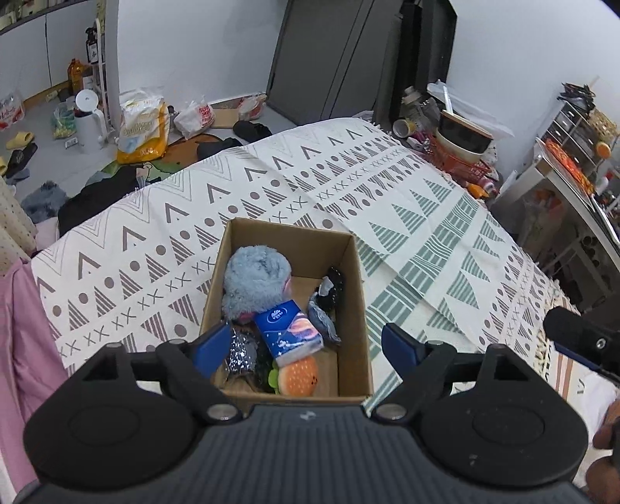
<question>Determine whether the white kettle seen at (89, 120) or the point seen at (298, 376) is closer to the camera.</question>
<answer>the point seen at (298, 376)</answer>
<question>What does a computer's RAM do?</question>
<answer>RAM temporarily holds the data and programs that the computer is currently using.</answer>
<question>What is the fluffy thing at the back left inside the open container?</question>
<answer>It is a fluffy, grey-blue bundle that looks like soft yarn or plush fabric.</answer>
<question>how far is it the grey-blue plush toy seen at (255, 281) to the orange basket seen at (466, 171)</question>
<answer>66.5 cm</answer>
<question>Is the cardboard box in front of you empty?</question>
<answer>No, the cardboard box has several items in it.</answer>
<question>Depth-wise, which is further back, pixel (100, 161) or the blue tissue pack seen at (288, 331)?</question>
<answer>pixel (100, 161)</answer>
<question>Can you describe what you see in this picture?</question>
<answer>Your black gripper with blue-tipped fingers is in front of an open cardboard box of small items on a patterned cloth, with a cluttered room full of bags, clothes and household things behind it.</answer>
